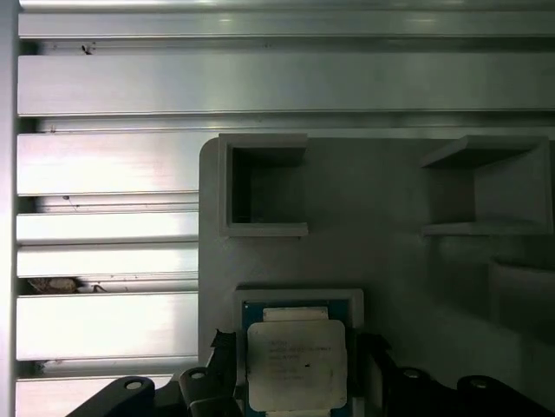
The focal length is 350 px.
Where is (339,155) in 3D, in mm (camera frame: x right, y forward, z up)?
(31, 166, 28)

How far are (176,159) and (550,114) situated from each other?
0.195m

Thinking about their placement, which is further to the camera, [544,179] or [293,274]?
[293,274]

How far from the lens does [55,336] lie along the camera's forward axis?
0.543 ft

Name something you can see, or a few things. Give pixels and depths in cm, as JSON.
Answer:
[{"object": "slatted aluminium desk", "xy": [105, 156], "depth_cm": 16.9}, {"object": "grey fixture", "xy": [390, 252], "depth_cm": 16.5}]

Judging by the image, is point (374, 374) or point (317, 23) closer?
point (374, 374)

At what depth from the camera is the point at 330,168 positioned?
0.544ft

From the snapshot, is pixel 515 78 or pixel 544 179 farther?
pixel 515 78

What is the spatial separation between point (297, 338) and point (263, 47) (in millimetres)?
143

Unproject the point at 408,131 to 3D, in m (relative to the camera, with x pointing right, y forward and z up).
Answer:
(0.068, 0.175, 0.042)

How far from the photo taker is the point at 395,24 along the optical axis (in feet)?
0.582

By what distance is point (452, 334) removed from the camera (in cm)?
16.4

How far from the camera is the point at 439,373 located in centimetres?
16.4

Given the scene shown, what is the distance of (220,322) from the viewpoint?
161 millimetres

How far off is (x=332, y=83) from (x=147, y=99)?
9.4 centimetres

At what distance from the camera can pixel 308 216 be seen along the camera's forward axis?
6.47 inches

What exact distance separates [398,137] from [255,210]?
82 mm

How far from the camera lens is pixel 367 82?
175 millimetres
